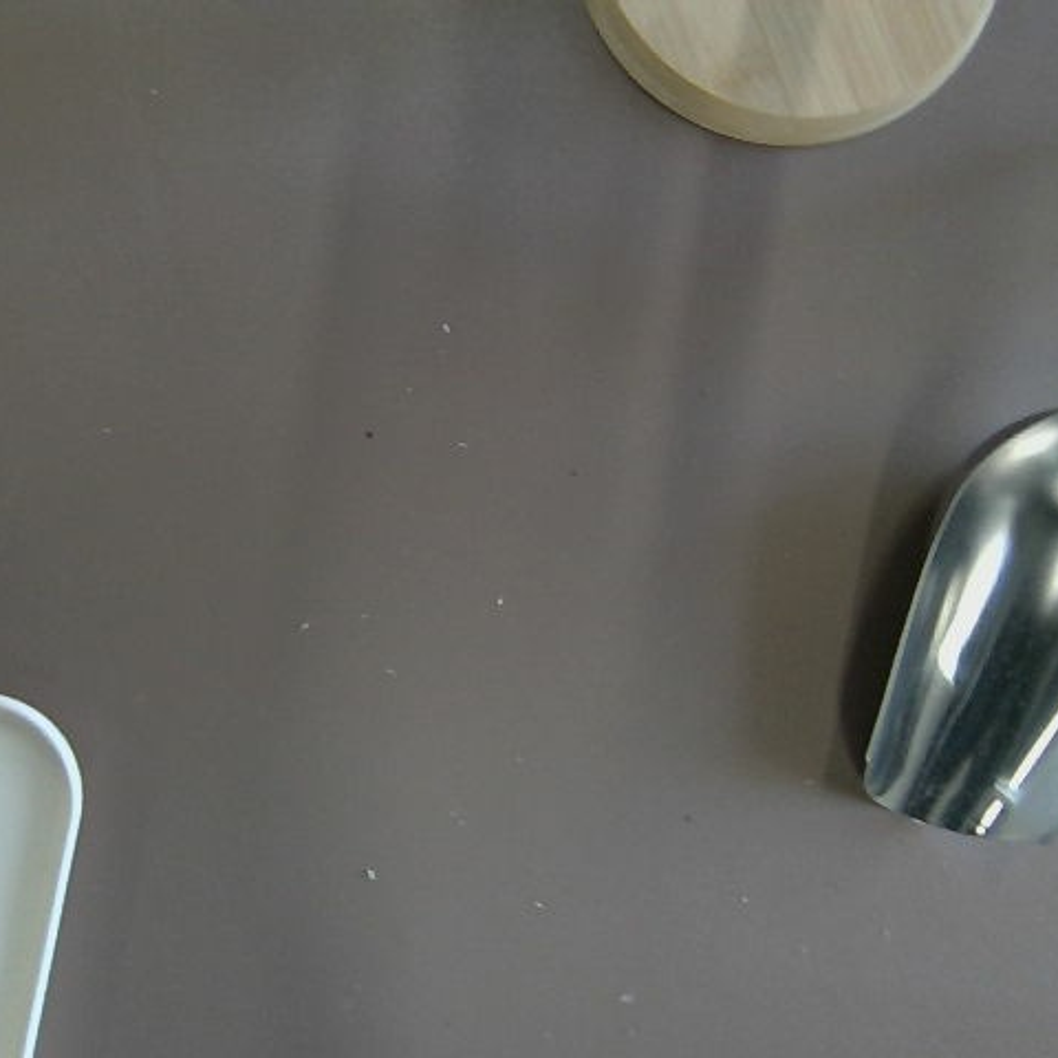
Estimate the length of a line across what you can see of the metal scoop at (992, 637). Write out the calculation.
True size ≈ 12.4 cm
Endpoints: (992, 450), (992, 836)
Size in the image = 836 - 450 = 386 px
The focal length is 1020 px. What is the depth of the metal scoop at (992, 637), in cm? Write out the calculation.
Distance from the camera = focal length · true size / size in the image = 1020 · 12.4 / 386 = 32.8 cm
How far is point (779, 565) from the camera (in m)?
0.344
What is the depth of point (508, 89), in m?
0.342
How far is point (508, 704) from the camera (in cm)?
33.9
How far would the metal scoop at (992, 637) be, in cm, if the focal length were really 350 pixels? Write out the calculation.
Distance from the camera = focal length · true size / size in the image = 350 · 12.4 / 386 = 11.2 cm
